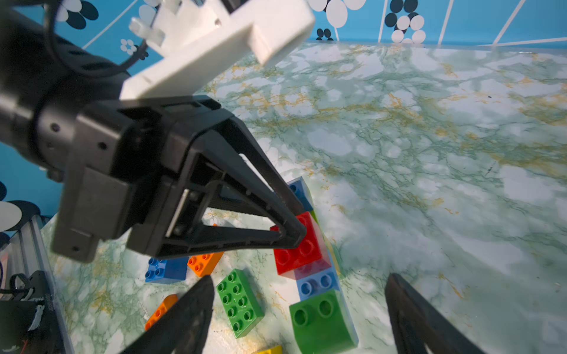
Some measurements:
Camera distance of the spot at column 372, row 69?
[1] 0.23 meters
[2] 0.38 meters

2

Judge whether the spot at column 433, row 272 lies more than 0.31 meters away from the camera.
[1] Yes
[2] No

2

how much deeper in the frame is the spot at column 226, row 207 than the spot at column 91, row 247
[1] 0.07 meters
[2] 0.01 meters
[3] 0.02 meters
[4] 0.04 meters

1

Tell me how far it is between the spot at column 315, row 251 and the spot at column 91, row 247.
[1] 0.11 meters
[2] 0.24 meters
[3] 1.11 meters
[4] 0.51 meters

1

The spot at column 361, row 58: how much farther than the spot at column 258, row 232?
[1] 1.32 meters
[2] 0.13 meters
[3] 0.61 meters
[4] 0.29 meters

4

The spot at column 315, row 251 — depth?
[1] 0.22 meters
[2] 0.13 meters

2

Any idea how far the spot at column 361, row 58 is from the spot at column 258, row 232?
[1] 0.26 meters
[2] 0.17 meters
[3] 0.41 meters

3

